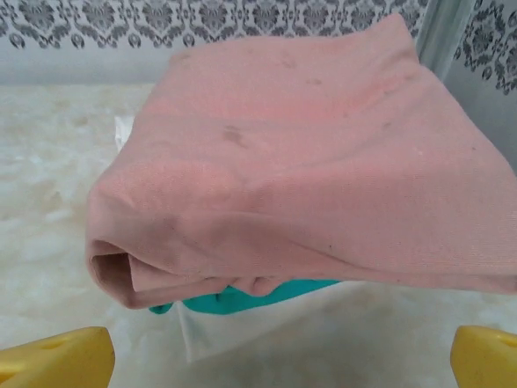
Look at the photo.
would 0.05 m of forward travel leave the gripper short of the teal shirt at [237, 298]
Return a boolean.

true

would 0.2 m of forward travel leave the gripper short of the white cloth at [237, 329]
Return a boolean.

false

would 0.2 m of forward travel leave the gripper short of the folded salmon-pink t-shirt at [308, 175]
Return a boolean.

false

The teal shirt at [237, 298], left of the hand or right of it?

left

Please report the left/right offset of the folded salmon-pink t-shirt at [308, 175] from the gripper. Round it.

right: 0.01 m

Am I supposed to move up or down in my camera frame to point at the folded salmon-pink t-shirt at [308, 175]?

up

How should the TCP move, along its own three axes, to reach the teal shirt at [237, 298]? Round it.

left: 0.02 m / down: 0.04 m / forward: 0.07 m

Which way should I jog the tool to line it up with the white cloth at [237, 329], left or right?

left

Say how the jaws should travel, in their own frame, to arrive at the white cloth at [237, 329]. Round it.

left: 0.03 m / down: 0.07 m / forward: 0.08 m

